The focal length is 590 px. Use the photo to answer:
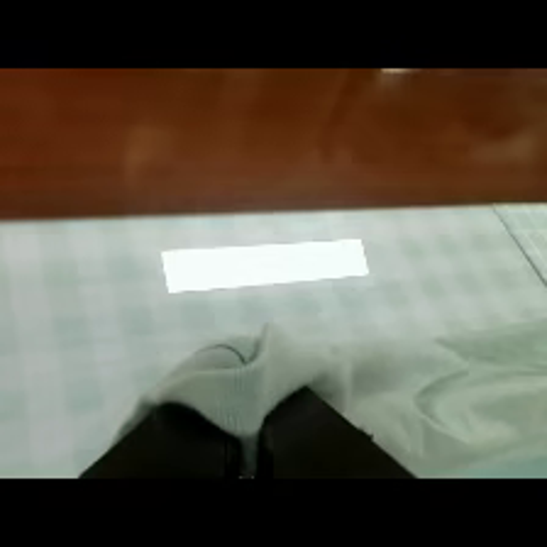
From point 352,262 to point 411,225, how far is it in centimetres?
16.0

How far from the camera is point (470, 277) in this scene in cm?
94.6

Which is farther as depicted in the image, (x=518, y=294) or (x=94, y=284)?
(x=518, y=294)

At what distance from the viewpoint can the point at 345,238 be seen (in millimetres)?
908

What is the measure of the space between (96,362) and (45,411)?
77 millimetres

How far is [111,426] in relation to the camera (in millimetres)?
624

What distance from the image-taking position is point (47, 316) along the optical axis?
2.207ft

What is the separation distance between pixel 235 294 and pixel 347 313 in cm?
16.3

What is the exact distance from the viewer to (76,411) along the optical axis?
24.46 inches

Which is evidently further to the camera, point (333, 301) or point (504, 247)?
point (504, 247)

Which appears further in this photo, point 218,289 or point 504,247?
point 504,247

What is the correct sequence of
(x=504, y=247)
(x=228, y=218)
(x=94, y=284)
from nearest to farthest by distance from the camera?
1. (x=94, y=284)
2. (x=228, y=218)
3. (x=504, y=247)

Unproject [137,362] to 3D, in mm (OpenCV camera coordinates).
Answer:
(-135, 92, 676)

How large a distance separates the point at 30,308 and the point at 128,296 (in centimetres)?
11.4

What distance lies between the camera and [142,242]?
77.6 cm

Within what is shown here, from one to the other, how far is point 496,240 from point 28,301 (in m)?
0.775

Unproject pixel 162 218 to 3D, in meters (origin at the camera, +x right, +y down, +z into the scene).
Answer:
(-0.128, -0.089, 0.811)

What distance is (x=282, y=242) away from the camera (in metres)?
0.858

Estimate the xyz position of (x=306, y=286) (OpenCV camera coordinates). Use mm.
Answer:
(72, 6, 824)

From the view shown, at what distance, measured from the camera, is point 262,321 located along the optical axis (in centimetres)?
76.5

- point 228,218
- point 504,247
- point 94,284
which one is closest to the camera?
point 94,284

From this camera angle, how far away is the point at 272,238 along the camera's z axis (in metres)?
0.857

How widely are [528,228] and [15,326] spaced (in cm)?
89.0
